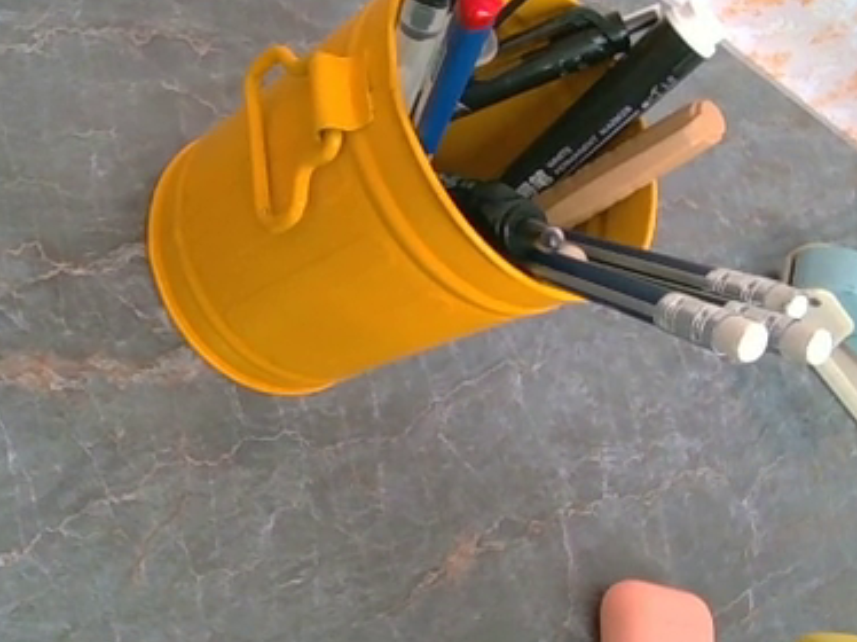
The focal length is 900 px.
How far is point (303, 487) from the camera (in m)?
0.288
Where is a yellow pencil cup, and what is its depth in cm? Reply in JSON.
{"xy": [315, 257], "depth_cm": 21.9}
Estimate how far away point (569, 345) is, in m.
0.392
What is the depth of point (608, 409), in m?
0.397
